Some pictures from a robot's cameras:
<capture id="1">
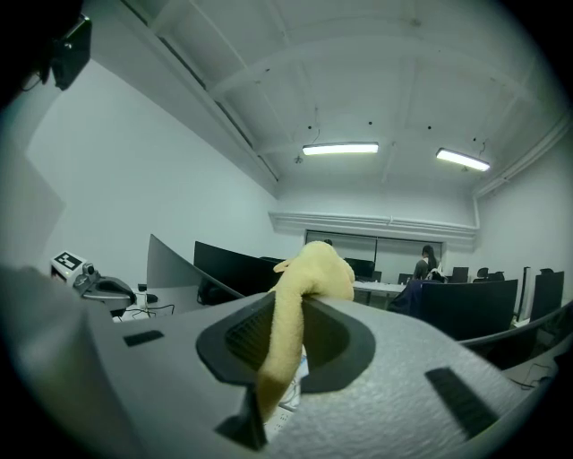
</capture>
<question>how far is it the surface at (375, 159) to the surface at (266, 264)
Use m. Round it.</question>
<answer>approximately 3.1 meters</answer>
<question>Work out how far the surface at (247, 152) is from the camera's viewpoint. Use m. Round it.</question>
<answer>approximately 2.8 meters</answer>
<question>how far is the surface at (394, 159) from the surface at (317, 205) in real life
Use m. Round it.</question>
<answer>approximately 2.0 meters</answer>
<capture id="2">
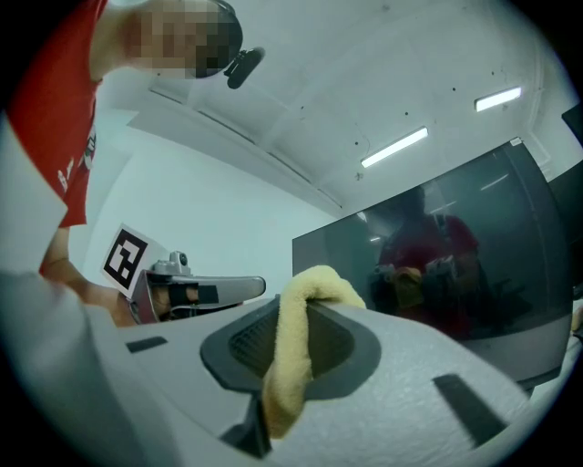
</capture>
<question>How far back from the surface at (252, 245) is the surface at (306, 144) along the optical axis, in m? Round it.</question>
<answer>approximately 0.8 meters</answer>
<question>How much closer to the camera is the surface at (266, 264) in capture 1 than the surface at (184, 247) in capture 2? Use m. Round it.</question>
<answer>0.7 meters</answer>
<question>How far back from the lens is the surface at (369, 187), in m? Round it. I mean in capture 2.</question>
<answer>approximately 3.2 meters</answer>
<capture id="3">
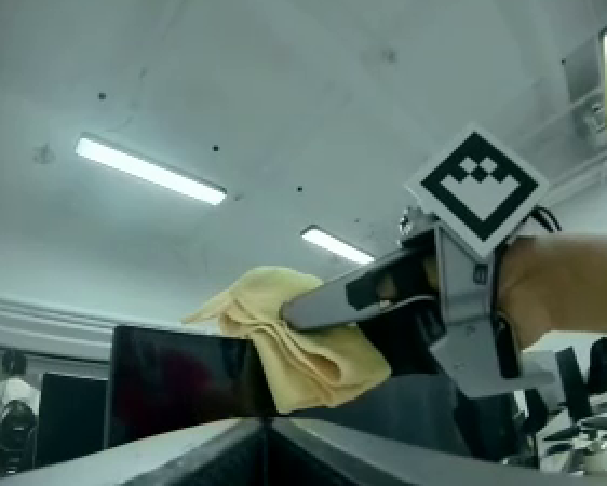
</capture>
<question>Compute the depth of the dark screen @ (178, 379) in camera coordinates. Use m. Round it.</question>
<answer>approximately 0.2 meters</answer>
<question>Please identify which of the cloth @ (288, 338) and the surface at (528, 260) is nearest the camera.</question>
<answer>the surface at (528, 260)</answer>
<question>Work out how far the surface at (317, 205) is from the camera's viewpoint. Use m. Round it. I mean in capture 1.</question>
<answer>approximately 3.3 meters</answer>
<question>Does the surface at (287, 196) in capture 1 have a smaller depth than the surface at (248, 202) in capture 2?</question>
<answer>no</answer>
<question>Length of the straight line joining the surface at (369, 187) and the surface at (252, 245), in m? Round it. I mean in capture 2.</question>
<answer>approximately 3.2 meters</answer>
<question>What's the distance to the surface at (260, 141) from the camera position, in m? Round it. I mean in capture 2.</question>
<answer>approximately 2.3 meters</answer>
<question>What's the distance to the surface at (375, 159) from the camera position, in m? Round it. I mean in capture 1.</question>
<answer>approximately 2.4 meters</answer>
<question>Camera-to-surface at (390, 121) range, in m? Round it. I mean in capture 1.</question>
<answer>approximately 1.5 meters</answer>
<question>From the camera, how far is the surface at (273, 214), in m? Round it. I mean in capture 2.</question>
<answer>approximately 2.0 meters</answer>
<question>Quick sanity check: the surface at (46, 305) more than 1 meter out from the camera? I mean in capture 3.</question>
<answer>yes</answer>
